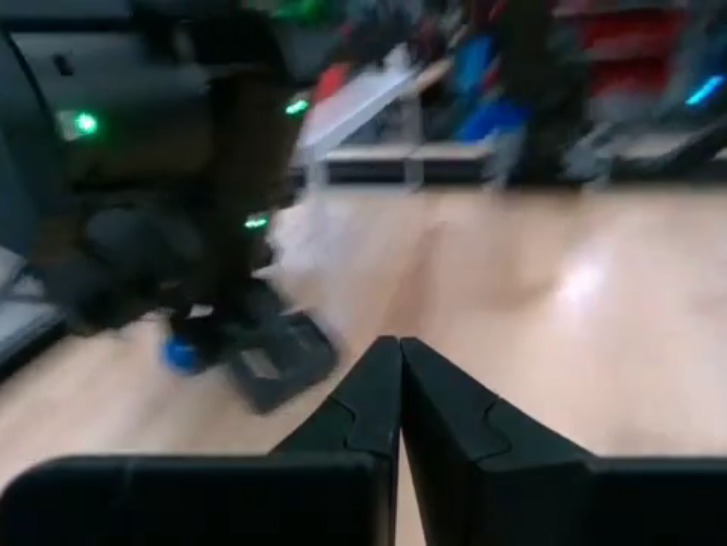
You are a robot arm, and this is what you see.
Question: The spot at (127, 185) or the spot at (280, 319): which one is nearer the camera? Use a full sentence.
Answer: In the depth comparison of the spot at (127, 185) and the spot at (280, 319), the closer one is the spot at (127, 185).

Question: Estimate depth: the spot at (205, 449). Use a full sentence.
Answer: Along the camera's viewing axis, the spot at (205, 449) is 0.266 m out.

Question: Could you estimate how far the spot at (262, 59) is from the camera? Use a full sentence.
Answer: The spot at (262, 59) appears at a camera distance of 0.171 m.

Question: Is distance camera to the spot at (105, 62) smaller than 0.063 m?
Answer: no

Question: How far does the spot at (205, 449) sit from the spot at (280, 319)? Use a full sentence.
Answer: The real-world distance between the spot at (280, 319) and the spot at (205, 449) is approximately 0.093 m.

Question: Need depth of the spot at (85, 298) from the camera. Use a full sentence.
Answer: As far as I can tell, the spot at (85, 298) is 0.185 m from the camera.

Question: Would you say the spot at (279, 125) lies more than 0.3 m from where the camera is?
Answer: no

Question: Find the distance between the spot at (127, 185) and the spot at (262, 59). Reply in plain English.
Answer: Straight-line distance, the spot at (127, 185) to the spot at (262, 59): 0.064 m.

